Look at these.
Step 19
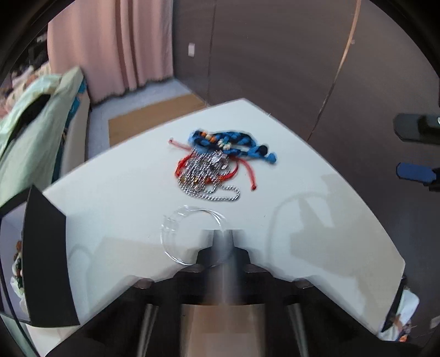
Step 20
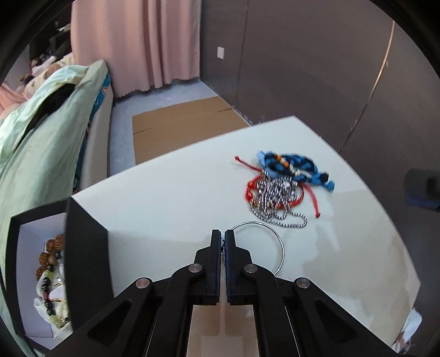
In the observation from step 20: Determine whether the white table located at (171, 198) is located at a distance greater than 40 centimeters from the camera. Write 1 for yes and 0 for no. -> 0
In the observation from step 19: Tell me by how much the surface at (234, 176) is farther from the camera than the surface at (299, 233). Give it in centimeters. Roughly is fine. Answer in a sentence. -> Relative to the camera, the surface at (234, 176) is deeper than the surface at (299, 233) by 3 centimeters.
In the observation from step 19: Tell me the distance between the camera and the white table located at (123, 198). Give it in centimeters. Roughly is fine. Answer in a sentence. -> The white table located at (123, 198) is at a depth of 14 centimeters.
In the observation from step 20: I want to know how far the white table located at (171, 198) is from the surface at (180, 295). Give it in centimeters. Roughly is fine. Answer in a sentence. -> As the crow flies, the white table located at (171, 198) to the surface at (180, 295) is 10 centimeters.
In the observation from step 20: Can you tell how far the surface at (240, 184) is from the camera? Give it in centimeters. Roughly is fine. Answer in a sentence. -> The estimated depth of the surface at (240, 184) from the camera is 17 centimeters.
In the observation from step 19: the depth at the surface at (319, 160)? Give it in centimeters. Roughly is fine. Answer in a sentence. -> The distance between the camera and the surface at (319, 160) comes out to 19 centimeters.
